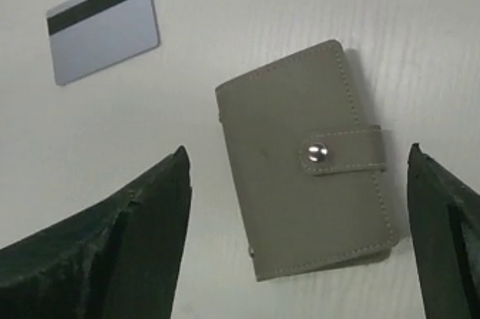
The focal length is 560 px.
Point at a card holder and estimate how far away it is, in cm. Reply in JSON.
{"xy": [305, 150], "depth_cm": 27.0}
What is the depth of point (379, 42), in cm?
28.3
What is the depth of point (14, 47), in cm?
38.7
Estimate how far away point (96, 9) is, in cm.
35.9
